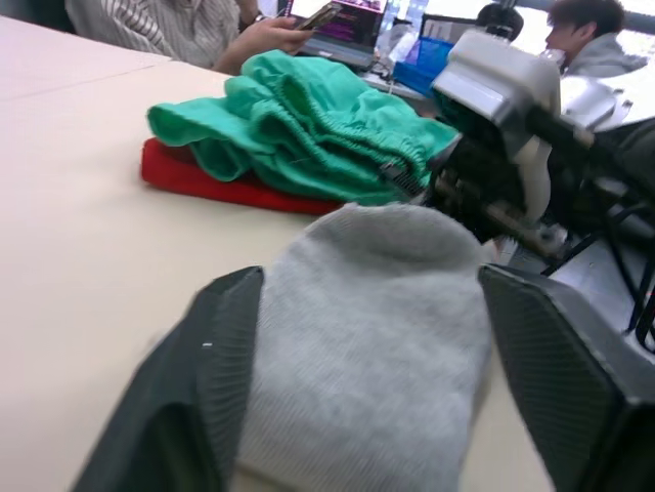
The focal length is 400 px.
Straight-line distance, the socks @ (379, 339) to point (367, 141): 17 centimeters.
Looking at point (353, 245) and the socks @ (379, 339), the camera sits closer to the socks @ (379, 339).
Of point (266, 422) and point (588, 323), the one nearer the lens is point (588, 323).
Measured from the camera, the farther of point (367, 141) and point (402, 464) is point (367, 141).
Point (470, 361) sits 12 centimeters from the camera.
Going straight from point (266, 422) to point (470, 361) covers 6 centimeters.
